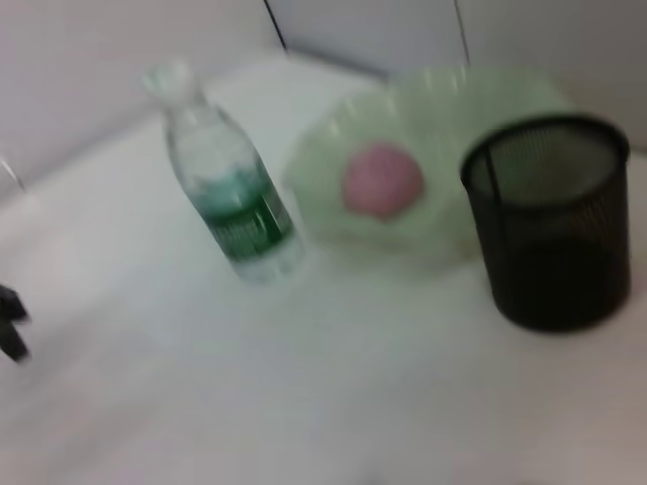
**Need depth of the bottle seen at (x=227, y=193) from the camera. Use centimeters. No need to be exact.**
42 centimeters

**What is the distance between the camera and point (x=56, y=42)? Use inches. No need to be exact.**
29 inches

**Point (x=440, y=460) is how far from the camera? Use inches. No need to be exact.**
13 inches

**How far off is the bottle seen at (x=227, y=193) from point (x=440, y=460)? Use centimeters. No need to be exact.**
22 centimeters

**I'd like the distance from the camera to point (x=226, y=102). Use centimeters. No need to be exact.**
79 centimeters

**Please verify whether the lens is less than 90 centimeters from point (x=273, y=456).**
yes

